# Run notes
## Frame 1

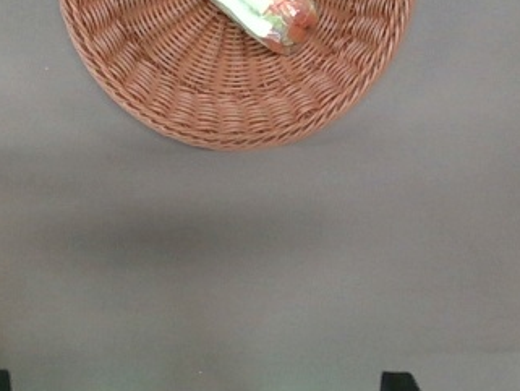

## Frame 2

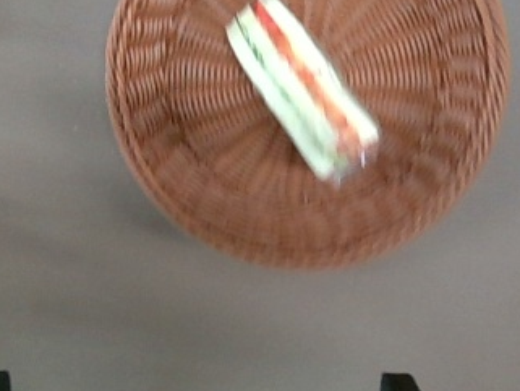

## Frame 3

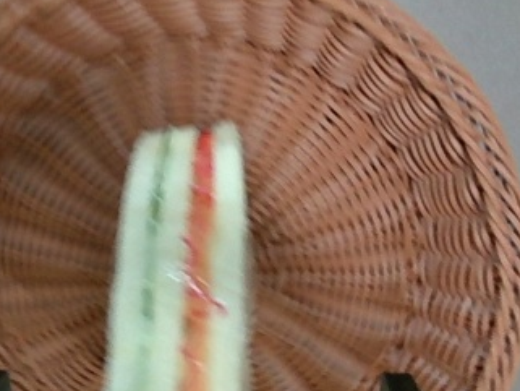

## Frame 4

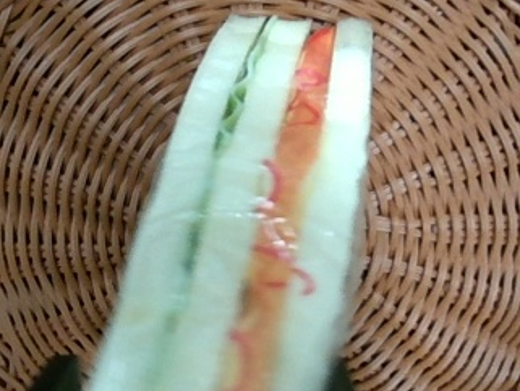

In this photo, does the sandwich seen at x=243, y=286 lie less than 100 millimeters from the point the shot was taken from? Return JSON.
{"answer": false}
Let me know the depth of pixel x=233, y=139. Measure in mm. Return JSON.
{"answer_mm": 158}
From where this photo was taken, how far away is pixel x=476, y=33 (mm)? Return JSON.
{"answer_mm": 207}
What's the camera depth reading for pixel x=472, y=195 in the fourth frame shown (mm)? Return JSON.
{"answer_mm": 218}
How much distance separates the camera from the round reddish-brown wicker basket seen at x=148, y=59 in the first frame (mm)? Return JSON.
{"answer_mm": 564}
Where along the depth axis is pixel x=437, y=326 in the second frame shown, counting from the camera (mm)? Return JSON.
{"answer_mm": 582}
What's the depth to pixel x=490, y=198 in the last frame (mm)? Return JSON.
{"answer_mm": 218}
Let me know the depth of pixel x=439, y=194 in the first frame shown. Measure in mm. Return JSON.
{"answer_mm": 636}
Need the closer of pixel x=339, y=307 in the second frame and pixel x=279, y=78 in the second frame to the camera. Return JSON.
{"answer": "pixel x=279, y=78 in the second frame"}
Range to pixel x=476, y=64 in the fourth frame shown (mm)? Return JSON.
{"answer_mm": 208}
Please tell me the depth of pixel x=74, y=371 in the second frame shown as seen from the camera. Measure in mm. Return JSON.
{"answer_mm": 601}
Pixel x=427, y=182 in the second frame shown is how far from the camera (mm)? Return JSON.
{"answer_mm": 498}
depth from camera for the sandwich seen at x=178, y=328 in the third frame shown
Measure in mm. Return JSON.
{"answer_mm": 226}
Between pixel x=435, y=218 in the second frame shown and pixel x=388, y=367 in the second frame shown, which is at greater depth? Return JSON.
{"answer": "pixel x=388, y=367 in the second frame shown"}
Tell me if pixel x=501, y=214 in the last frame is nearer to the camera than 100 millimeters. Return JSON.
{"answer": false}
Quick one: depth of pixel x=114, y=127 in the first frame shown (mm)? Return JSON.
{"answer_mm": 595}
